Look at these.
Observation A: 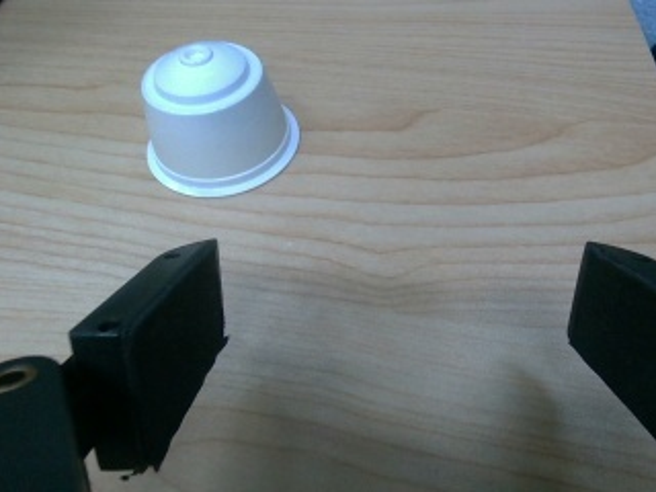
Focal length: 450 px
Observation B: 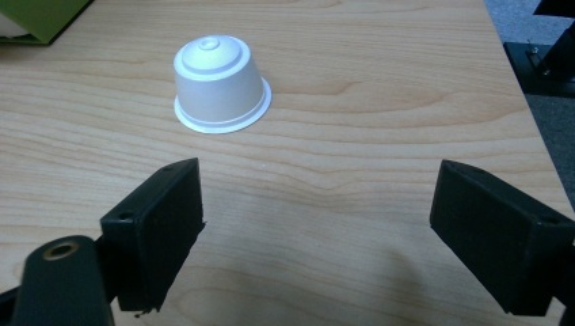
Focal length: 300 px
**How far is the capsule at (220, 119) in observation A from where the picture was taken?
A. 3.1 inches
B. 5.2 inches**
B

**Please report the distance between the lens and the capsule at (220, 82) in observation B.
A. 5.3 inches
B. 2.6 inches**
A

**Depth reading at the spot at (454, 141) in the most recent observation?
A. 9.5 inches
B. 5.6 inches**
B

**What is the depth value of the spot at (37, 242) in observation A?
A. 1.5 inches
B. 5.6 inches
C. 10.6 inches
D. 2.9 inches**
B

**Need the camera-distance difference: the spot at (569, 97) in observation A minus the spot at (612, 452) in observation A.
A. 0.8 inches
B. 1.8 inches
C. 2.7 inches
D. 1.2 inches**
C

